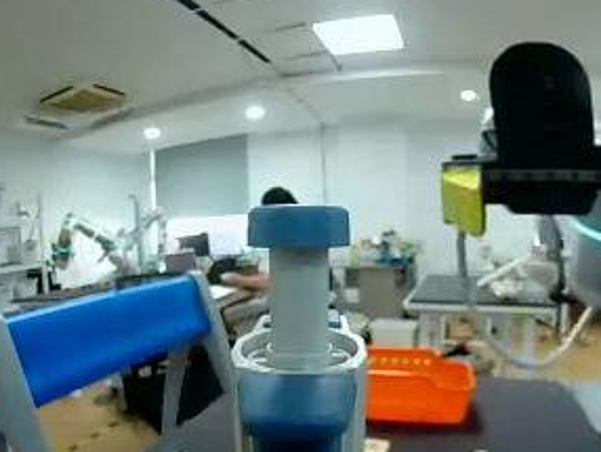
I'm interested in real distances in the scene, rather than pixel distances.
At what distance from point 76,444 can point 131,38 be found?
2.82 m

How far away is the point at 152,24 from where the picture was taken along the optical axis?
284.6cm

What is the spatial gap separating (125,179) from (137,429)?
4.79 metres

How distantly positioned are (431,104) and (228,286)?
135.42 inches

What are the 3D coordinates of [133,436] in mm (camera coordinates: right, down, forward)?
(-966, 1163, 2209)

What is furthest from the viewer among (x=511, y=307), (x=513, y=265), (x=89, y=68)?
(x=89, y=68)

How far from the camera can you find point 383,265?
4.16 metres

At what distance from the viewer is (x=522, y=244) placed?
16.690 ft

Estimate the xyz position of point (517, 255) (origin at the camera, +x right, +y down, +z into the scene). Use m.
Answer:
(2.698, 0.261, 5.097)

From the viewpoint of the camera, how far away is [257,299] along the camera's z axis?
9.461 ft

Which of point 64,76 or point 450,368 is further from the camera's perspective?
point 64,76

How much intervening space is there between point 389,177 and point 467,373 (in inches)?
196.85

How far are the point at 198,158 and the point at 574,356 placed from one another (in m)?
5.38

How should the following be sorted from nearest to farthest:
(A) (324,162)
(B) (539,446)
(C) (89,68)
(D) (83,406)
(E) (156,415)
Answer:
(B) (539,446) → (E) (156,415) → (D) (83,406) → (C) (89,68) → (A) (324,162)

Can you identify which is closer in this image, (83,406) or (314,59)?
(83,406)

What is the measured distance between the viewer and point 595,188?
22.7 centimetres

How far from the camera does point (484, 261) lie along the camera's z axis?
3.88 m

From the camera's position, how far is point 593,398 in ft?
7.02

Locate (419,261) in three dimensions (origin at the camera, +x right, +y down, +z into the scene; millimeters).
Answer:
(1470, 412, 5399)

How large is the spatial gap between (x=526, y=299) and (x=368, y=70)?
2824mm

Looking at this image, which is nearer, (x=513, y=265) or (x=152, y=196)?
(x=513, y=265)

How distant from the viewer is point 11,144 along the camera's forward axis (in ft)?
14.78

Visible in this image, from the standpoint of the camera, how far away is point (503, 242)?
514.8 centimetres
